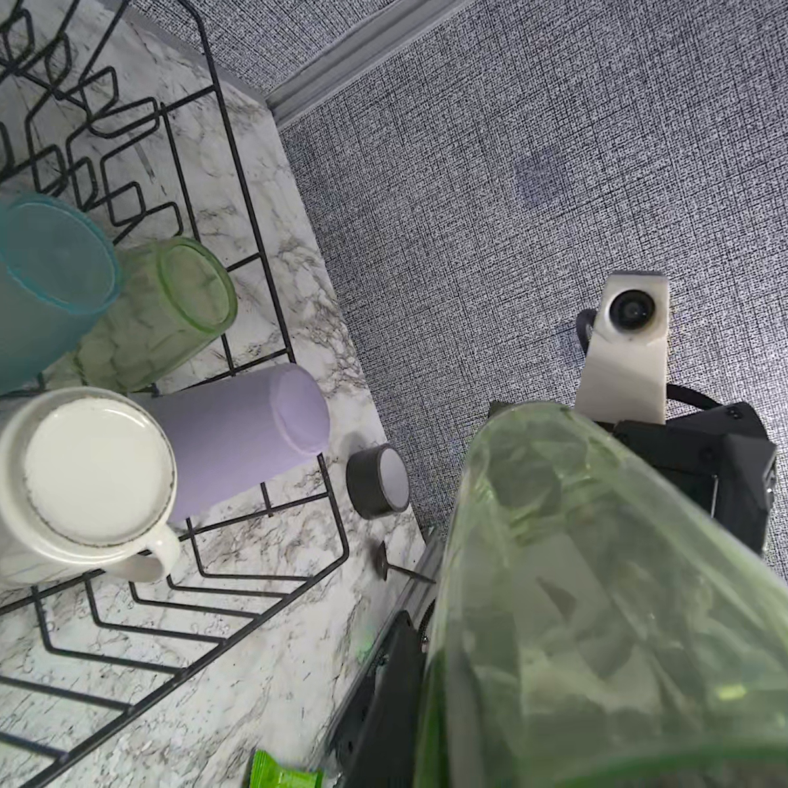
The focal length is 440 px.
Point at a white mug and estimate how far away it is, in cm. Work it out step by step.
Position in the image: (42, 499)
Edges: (33, 398), (42, 582)
Size in pixels = sqrt((42 - 33)^2 + (582 - 398)^2) = 184 px
True size: about 7.7 cm
Depth = focal length * true size / size in pixels = 440 * 7.7 / 184 = 18.4 cm
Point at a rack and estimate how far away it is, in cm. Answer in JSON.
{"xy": [121, 121], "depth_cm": 41.5}
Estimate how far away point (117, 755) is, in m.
0.275
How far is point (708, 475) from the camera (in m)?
0.215
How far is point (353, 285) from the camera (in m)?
0.772
